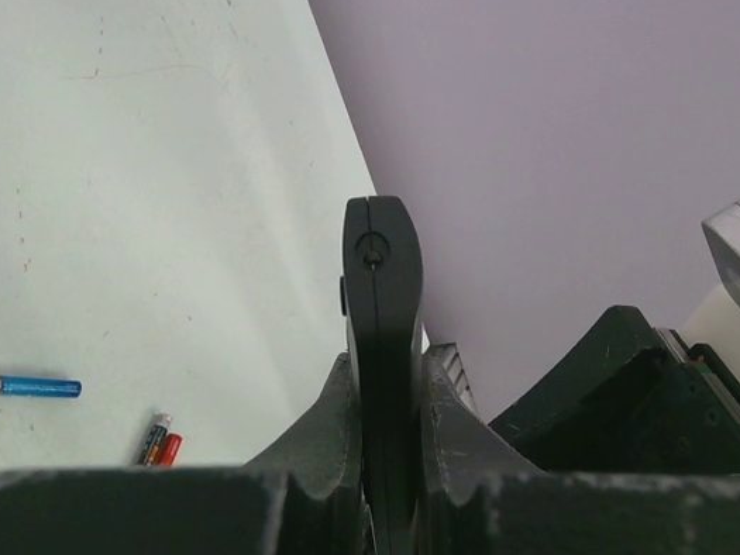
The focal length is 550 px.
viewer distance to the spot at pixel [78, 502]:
35 mm
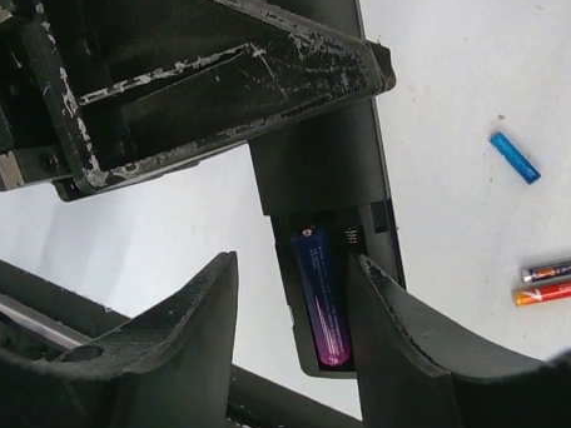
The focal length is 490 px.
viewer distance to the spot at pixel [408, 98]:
380 mm
